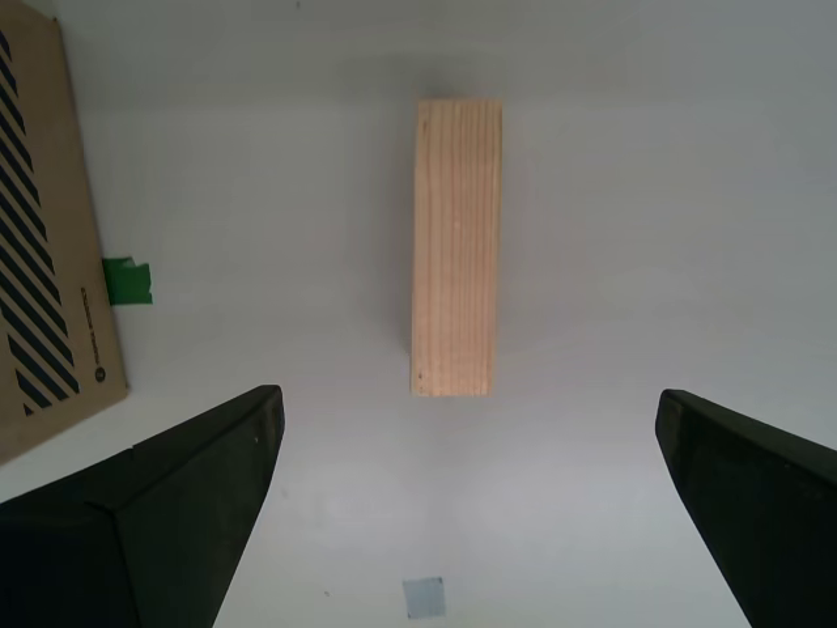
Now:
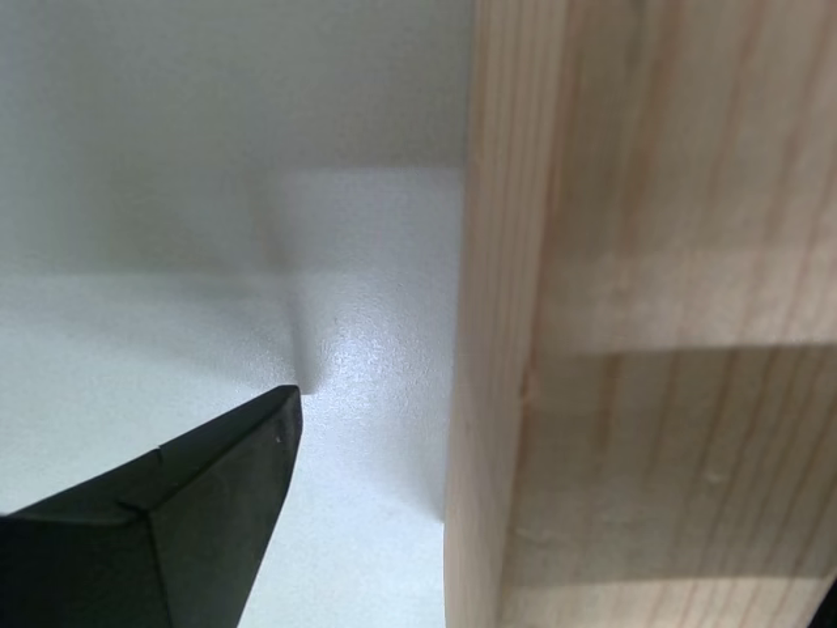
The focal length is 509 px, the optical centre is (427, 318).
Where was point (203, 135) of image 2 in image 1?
[327, 185]
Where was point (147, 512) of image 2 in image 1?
on the gripper
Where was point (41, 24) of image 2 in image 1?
[283, 152]
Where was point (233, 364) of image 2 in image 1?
[326, 275]
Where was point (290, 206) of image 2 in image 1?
[354, 209]
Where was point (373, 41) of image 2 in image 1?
[384, 156]
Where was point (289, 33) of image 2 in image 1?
[358, 154]
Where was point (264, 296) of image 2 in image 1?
[341, 245]
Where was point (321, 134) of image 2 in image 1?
[366, 185]
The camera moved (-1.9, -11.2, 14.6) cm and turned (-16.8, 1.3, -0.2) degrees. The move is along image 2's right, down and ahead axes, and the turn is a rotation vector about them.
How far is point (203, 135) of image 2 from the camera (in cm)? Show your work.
In image 1: (327, 185)
Lens distortion: small
Without the rotation = (327, 185) rotated by (16.8, -1.3, 0.2) degrees = (301, 5)
Disparity in y = 5 − 135 = -130 px
Pixels from centre = 5 − 318 = -313 px
Depth = (focal length × move down − pixels from centre × move ahead) ÷ disparity = (509 × (-11.2) − (-313) × 14.6) ÷ (-130) = (-5700.8 − (-4569.8)) ÷ (-130) = -1131 ÷ (-130) = 8.7 cm
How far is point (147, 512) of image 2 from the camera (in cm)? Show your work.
In image 1: it moves with the camera, so can't triangulate
Estimated depth ≈ 5.7 cm
